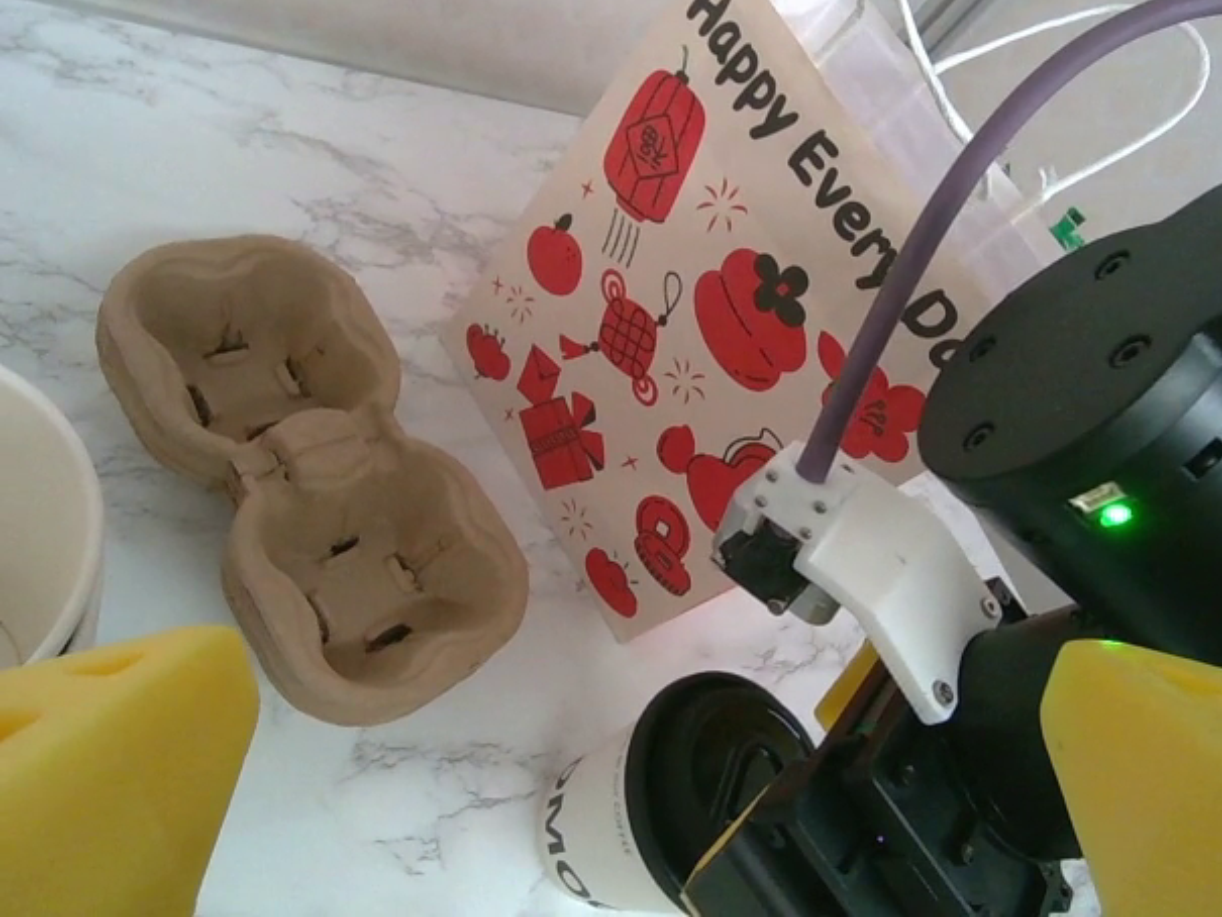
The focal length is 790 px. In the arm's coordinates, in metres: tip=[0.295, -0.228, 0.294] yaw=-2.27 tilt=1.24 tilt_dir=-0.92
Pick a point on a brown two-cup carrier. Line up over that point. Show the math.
Brown two-cup carrier: pixel (303, 475)
Where the gripper would land: (231, 908)
Offset right in the image ≈ -0.029 m (measured parallel to the ground, though from here the point appears right of the landing spot)
Offset up in the image ≈ 0.138 m
Image right, in the arm's axes = (cos(yaw), sin(yaw)) = (cos(-2.27), sin(-2.27)) = (-0.644, -0.765)
Image up, in the arm's axes = (-sin(yaw), cos(yaw)) = (0.765, -0.644)
Move = offset right * image right + offset up * image up = -0.029 * (-0.644, -0.765) + 0.138 * (0.765, -0.644) = (0.124, -0.067) m
New position = tip + move = (0.295, -0.228) + (0.124, -0.067) = (0.419, -0.295) m
Distance to move = sqrt(0.124^2 + (-0.067)^2) = 0.141 m
Lined up before the move (within 0.02 m)? 0.141 >= 0.02, so no
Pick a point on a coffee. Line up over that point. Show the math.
Coffee: pixel (608, 827)
Where the gripper would land: (231, 908)
Offset right in the image ≈ 0.108 m
Offset up in the image ≈ 0.027 m
Image right, in the arm's axes = (cos(yaw), sin(yaw)) = (cos(-2.27), sin(-2.27)) = (-0.644, -0.765)
Image up, in the arm's axes = (-sin(yaw), cos(yaw)) = (0.765, -0.644)
Move = offset right * image right + offset up * image up = 0.108 * (-0.644, -0.765) + 0.027 * (0.765, -0.644) = (-0.049, -0.100) m
New position = tip + move = (0.295, -0.228) + (-0.049, -0.100) = (0.246, -0.328) m
Distance to move = sqrt((-0.049)^2 + (-0.100)^2) = 0.111 m
Lined up before the move (within 0.02 m)? 0.111 >= 0.02, so no
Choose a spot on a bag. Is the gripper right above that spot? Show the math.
Bag: pixel (705, 291)
Where the gripper would land: (231, 908)
Offset right in the image ≈ 0.090 m
Offset up in the image ≈ 0.214 m
Image right, in the arm's axes = (cos(yaw), sin(yaw)) = (cos(-2.27), sin(-2.27)) = (-0.644, -0.765)
Image up, in the arm's axes = (-sin(yaw), cos(yaw)) = (0.765, -0.644)
Move = offset right * image right + offset up * image up = 0.090 * (-0.644, -0.765) + 0.214 * (0.765, -0.644) = (0.106, -0.207) m
New position = tip + move = (0.295, -0.228) + (0.106, -0.207) = (0.401, -0.435) m
Distance to move = sqrt(0.106^2 + (-0.207)^2) = 0.233 m
Lined up (within 0.02 m)? 0.233 >= 0.02, so no
